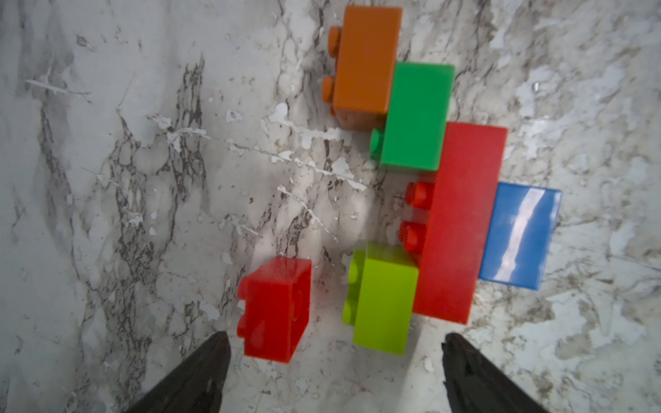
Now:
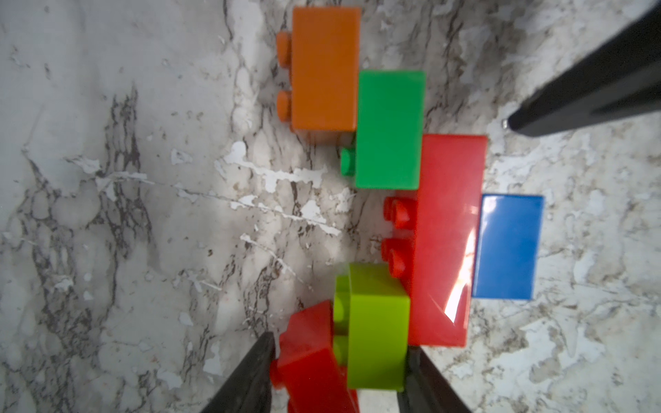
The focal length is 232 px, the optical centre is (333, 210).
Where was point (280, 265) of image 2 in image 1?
[310, 216]
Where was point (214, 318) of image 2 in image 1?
[250, 259]
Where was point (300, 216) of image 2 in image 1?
[330, 171]
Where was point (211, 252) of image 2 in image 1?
[252, 200]
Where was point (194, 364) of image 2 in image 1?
[230, 299]
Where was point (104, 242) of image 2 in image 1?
[169, 187]
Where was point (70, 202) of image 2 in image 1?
[146, 152]
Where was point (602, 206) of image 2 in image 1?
[645, 174]
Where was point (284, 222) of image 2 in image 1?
[316, 176]
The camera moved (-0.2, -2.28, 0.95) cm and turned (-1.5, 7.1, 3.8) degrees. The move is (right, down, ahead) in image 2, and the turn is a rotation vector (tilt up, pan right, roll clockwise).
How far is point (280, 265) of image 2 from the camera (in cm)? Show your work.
Same point in image 1: (310, 216)
Lens distortion: small
With the camera's turn undone = (310, 216) rotated by (1.5, -7.1, -3.8) degrees = (281, 212)
Parallax in y = 212 − 265 = -53 px
Pixels from centre = 212 − 210 = 2 px
Depth = (focal length × move down − pixels from centre × move ahead) ÷ parallax = (232 × (-2.28) − 2 × 0.95) ÷ (-53) = (-528.96 − 1.9) ÷ (-53) = -530.86 ÷ (-53) = 10.0 cm
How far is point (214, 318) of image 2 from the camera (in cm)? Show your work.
Same point in image 1: (250, 259)
Lens distortion: small, but non-square pixels can throw off triangulation
Estimated depth ≈ 10.9 cm
